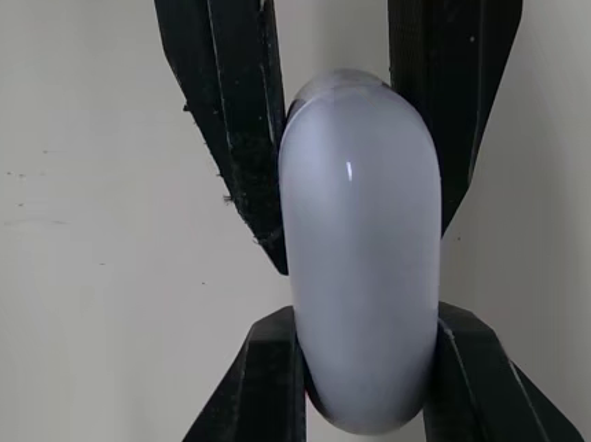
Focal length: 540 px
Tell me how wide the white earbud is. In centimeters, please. 2.0
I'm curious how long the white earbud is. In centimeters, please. 5.1
